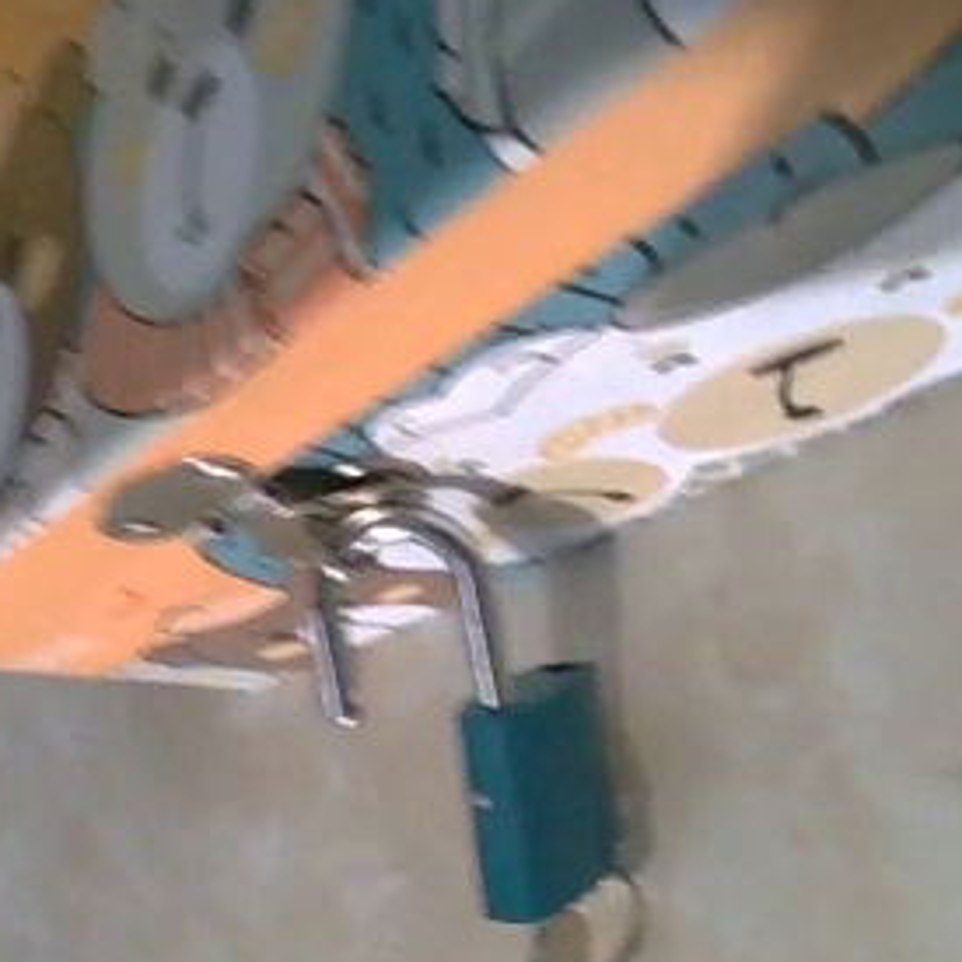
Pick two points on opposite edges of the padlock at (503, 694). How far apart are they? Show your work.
Physical size ~ 4.7 cm
Edge pixels: (432, 507), (581, 897)
Size in pixels = sqrt((581 - 432)**2 + (897 - 507)**2) = 417 px
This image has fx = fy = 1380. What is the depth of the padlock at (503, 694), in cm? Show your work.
Distance from the camera = focal length * physical size / size in pixels = 1380 * 4.7 / 417 = 15.6 cm
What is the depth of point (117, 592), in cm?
17.1
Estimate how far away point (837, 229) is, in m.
0.107
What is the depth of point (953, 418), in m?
0.140
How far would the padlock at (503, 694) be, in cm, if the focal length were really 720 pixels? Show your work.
Distance from the camera = focal length * physical size / size in pixels = 720 * 4.7 / 417 = 8.1 cm
